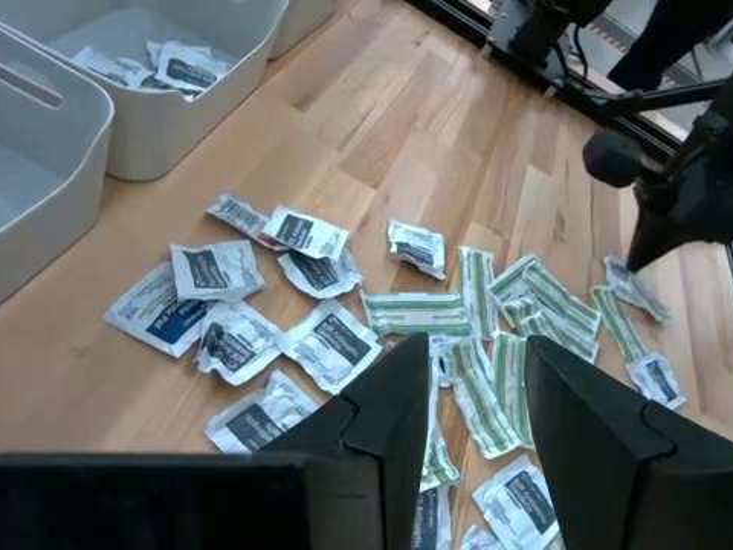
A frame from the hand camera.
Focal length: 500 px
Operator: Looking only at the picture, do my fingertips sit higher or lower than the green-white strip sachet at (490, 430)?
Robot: higher
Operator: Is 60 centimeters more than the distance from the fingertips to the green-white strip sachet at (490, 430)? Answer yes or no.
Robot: yes
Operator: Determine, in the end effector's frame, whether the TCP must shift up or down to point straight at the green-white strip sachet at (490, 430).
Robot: down
